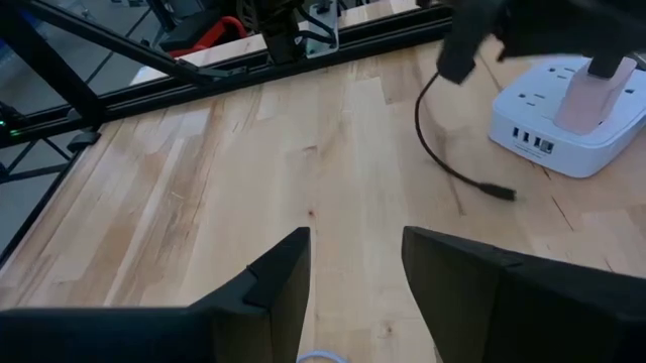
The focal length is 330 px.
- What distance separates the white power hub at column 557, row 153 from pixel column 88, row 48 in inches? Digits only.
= 161.2
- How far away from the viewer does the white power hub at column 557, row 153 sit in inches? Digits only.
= 10.7
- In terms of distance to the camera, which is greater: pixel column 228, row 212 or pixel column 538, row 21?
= pixel column 228, row 212
